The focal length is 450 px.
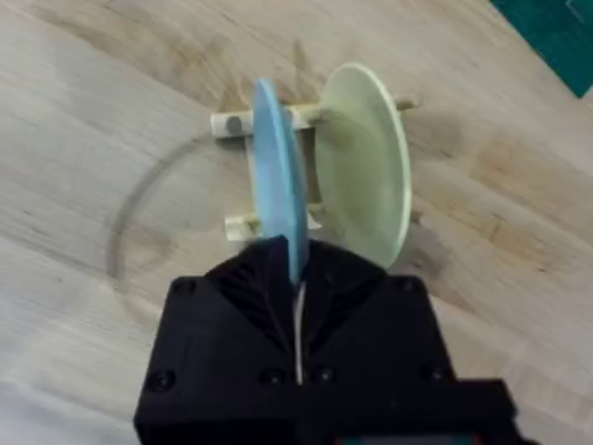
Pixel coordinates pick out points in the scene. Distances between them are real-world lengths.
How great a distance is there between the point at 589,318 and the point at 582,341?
0.068ft

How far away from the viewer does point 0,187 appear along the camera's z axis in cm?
28.7

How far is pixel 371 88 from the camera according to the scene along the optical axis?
0.708ft

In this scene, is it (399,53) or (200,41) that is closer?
(200,41)

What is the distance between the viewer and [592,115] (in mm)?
340

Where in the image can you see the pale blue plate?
(277, 161)

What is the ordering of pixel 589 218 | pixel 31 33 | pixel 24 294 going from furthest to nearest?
pixel 589 218 → pixel 24 294 → pixel 31 33

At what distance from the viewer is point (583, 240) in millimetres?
358

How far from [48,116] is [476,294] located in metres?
0.33

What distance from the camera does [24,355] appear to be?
308 millimetres

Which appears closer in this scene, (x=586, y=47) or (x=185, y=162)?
(x=185, y=162)

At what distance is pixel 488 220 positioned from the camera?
34.2 cm

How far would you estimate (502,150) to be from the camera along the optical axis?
33.4 cm

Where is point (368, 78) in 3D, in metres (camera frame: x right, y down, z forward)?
(0.035, -0.069, 0.216)

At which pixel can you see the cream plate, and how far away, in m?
(362, 161), 0.230 m

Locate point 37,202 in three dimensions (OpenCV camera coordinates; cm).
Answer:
(-16.8, -1.3, 29.2)

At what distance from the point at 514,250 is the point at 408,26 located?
185 mm

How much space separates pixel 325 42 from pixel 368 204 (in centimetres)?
13.3

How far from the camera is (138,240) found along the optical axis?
306 millimetres

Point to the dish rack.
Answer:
(251, 124)
